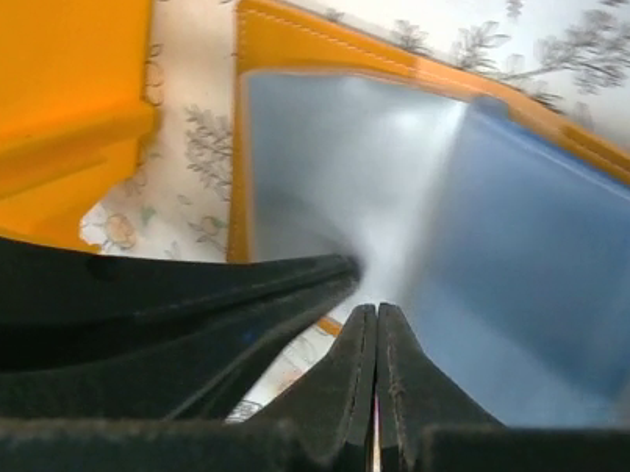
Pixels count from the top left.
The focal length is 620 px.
How far are the spot at pixel (218, 364) and the spot at pixel (546, 372) from each other (centimetres)? Roughly is fine. Number only.
Answer:
9
What's the straight distance from the spot at pixel (178, 171) over to the spot at pixel (540, 354) (centimetres)? Roughly is fine. Number only.
Answer:
15
In terms of depth, which comes first from the camera: the spot at pixel (114, 74) or the spot at pixel (294, 64)?
Answer:
spot at pixel (294, 64)
